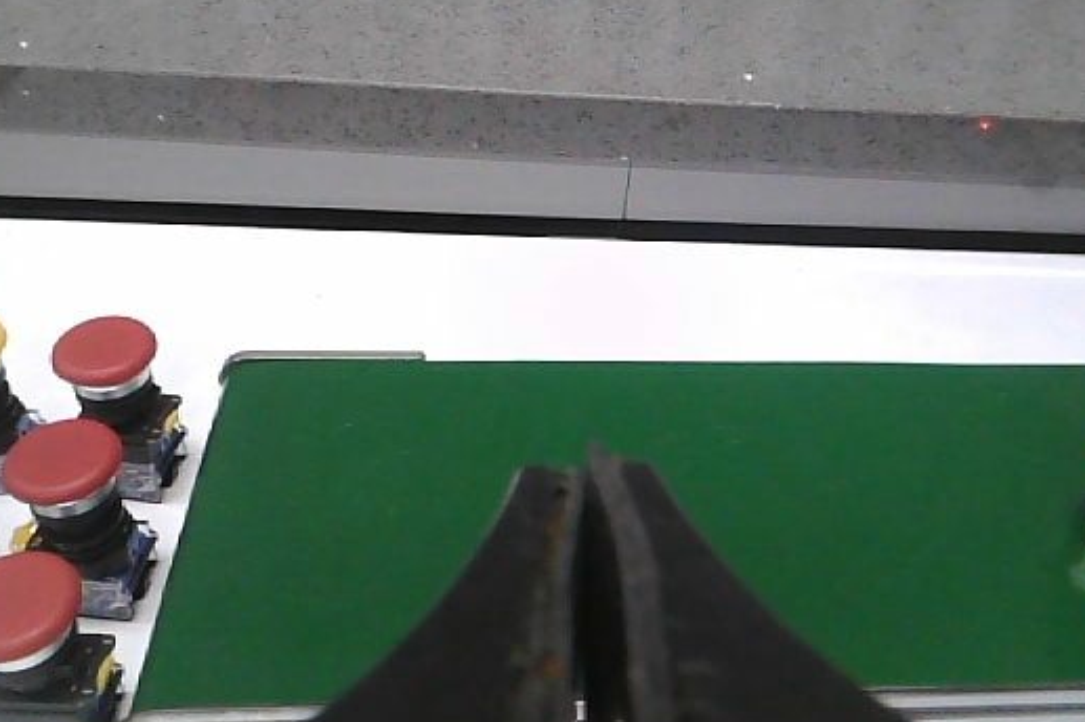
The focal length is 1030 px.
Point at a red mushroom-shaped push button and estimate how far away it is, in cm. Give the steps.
Location: (11, 616)
Opposite edges: (13, 555), (13, 670)
Span in pixels = 670 - 555 = 115 px
Physical span ~ 3.6 cm
Distance = focal length * physical span / span in pixels = 1030 * 3.6 / 115 = 32.2 cm
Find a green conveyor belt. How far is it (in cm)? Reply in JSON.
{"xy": [901, 508], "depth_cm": 37.5}
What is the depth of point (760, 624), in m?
0.077
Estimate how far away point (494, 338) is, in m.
0.538
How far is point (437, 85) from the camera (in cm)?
55.0
